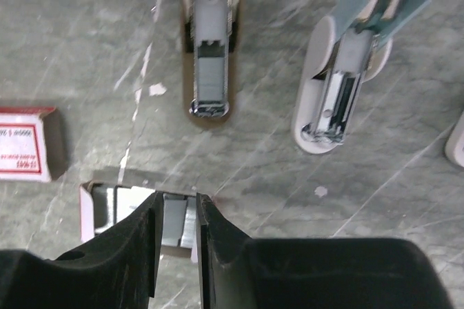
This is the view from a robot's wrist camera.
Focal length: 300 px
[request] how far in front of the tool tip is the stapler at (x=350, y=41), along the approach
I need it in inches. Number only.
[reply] 1.8
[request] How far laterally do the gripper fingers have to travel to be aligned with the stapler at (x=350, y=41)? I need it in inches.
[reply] 3.0 to the right
